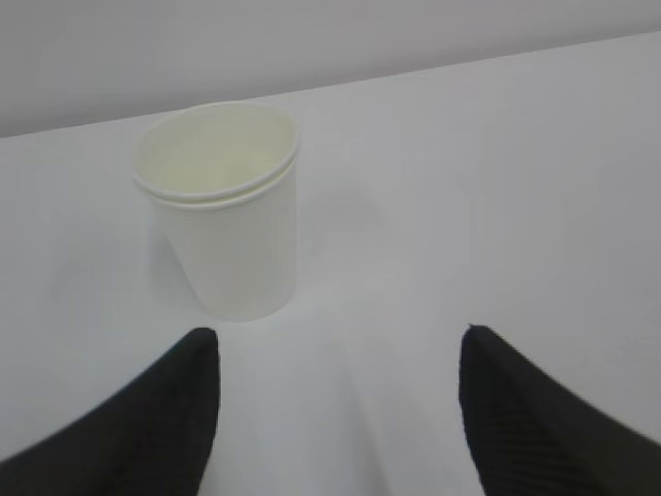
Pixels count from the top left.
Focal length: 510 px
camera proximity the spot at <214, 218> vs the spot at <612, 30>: the spot at <214, 218>
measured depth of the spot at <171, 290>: 10.5 inches
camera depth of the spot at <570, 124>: 14.7 inches
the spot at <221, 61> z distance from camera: 17.0 inches
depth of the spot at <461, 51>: 19.2 inches
